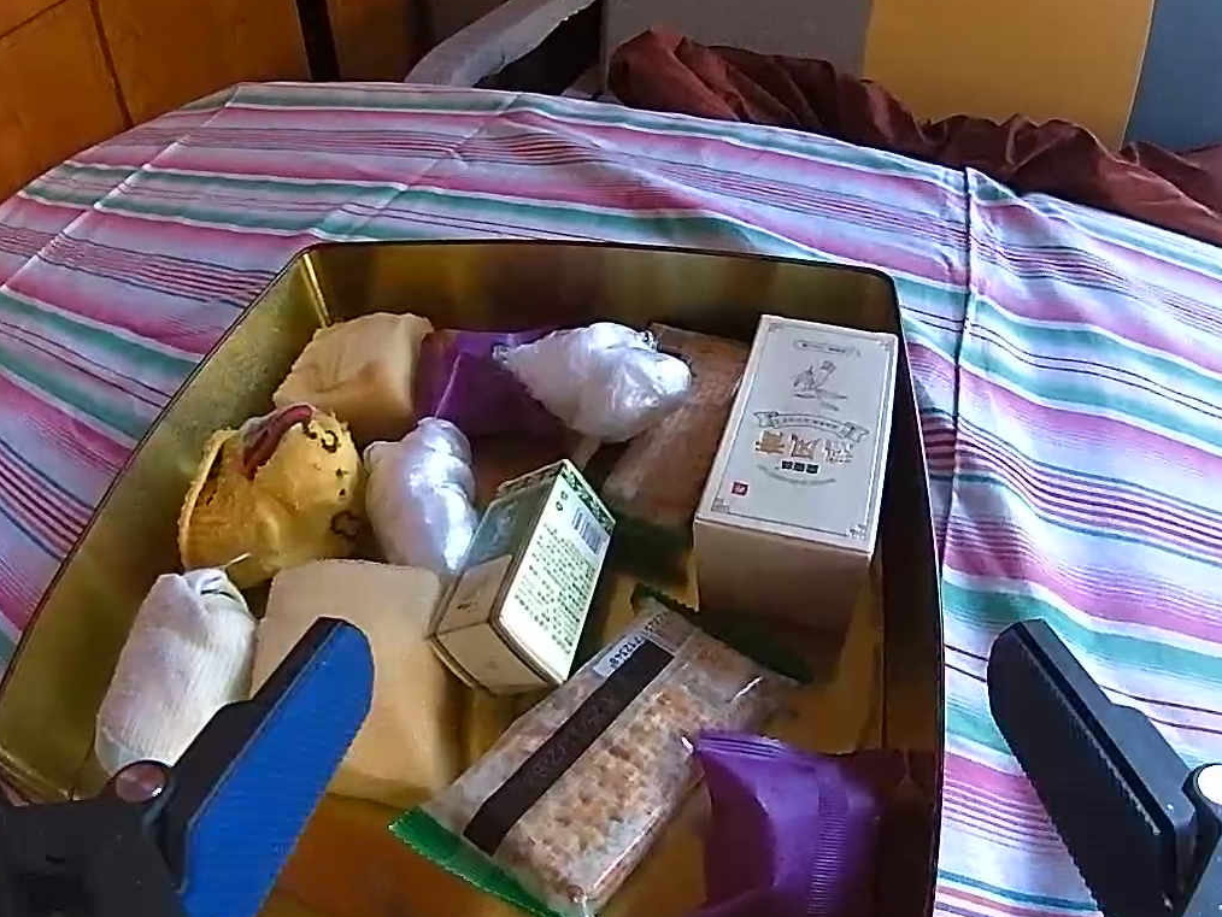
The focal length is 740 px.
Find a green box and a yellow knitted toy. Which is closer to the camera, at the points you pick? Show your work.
Green box: at (532, 588), depth: about 19.4 cm
Yellow knitted toy: at (272, 486), depth: about 21.9 cm
Compare the depths: 19.4 < 21.9
Closer: green box
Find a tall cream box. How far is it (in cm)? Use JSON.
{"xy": [797, 462], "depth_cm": 21.7}
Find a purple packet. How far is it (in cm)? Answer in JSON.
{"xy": [791, 841], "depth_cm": 14.6}
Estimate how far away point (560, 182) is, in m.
0.44
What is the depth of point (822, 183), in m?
0.44
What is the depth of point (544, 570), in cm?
20.2
